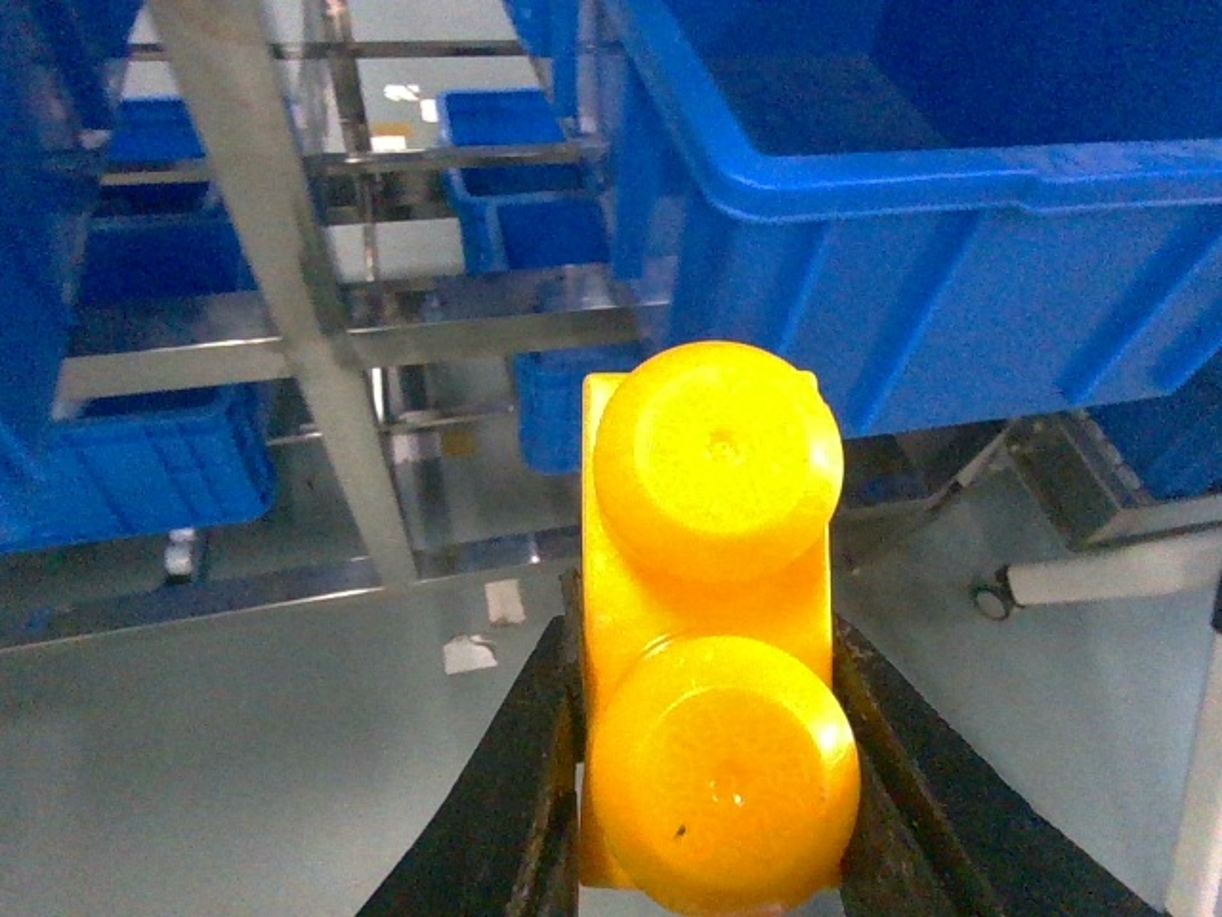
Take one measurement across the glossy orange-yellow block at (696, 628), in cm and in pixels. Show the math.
Real span ≈ 2.6 cm
Edge pixels: (584, 628), (828, 630)
Apparent span = √((828 − 584)² + (630 − 628)²) = 244 px
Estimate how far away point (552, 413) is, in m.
0.81
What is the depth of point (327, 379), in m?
0.46
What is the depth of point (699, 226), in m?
0.30
